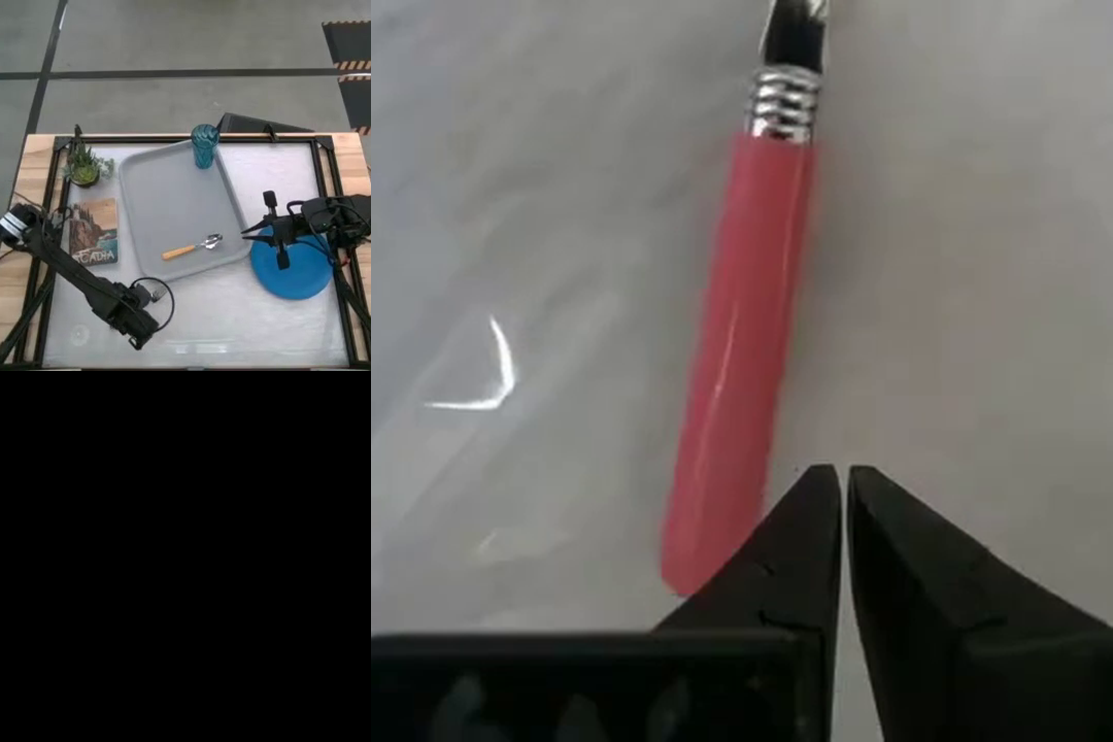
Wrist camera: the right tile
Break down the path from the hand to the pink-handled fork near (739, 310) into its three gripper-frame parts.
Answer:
Left by 1.8 centimetres, up by 2.6 centimetres, forward by 1.9 centimetres.
